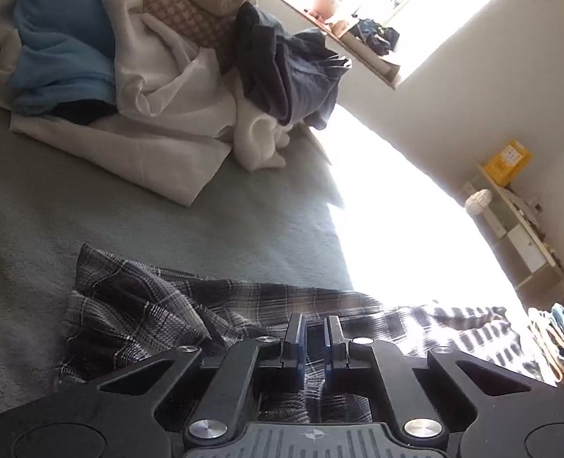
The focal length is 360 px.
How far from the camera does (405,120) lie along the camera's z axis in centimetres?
176.3

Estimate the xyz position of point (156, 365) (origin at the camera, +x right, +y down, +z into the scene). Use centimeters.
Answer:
(-3.4, 3.6, 8.9)

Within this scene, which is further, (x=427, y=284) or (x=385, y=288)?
(x=427, y=284)

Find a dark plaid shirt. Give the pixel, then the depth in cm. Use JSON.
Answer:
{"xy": [144, 307], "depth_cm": 17.6}

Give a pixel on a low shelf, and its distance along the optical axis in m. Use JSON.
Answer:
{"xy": [518, 229], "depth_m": 1.582}

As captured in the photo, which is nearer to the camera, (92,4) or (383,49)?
(92,4)

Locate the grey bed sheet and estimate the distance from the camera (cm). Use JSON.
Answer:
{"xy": [23, 210], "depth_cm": 19.8}

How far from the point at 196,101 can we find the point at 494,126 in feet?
6.50

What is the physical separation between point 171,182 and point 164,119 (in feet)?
0.20

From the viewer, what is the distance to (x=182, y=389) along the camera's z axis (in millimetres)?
80

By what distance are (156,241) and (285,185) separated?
8.66 inches

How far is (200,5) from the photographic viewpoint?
0.36 metres

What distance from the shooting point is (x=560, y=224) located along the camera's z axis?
1.72 meters

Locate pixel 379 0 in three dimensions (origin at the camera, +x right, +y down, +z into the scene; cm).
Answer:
(59.8, -150.0, 197.1)

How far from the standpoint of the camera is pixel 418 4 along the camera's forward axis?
1.87 meters

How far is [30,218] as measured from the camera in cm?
20.0

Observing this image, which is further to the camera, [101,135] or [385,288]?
[385,288]

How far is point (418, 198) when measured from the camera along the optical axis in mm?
879

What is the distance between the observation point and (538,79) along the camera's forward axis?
1.58 meters

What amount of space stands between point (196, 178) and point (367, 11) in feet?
7.44
